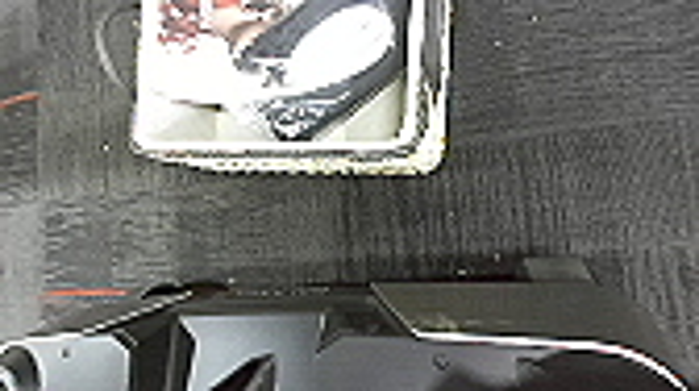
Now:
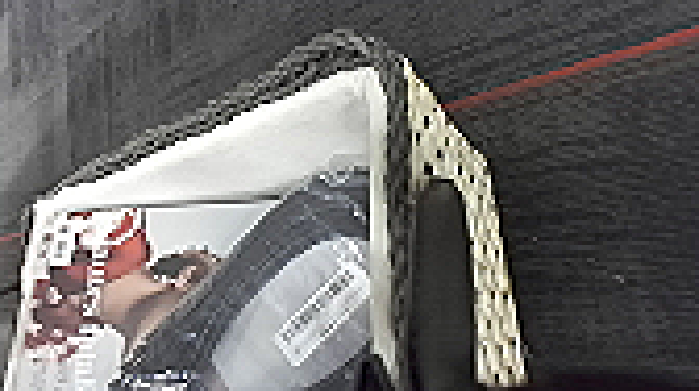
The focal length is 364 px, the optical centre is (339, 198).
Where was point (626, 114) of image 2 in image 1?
out of view
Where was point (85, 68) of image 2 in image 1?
out of view
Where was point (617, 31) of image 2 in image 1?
out of view
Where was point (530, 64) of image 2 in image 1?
out of view
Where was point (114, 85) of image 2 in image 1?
out of view
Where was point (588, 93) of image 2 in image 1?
out of view
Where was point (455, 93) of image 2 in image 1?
out of view
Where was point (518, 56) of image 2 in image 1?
out of view
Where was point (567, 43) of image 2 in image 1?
out of view
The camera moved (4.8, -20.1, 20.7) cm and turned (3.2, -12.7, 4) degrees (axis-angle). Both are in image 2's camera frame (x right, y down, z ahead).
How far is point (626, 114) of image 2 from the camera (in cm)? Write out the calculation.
In image 1: out of view, so can't triangulate
Depth by eye ≈ 25.8 cm
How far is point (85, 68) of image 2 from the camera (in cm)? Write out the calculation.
In image 1: out of view, so can't triangulate
Depth by eye ≈ 75.7 cm
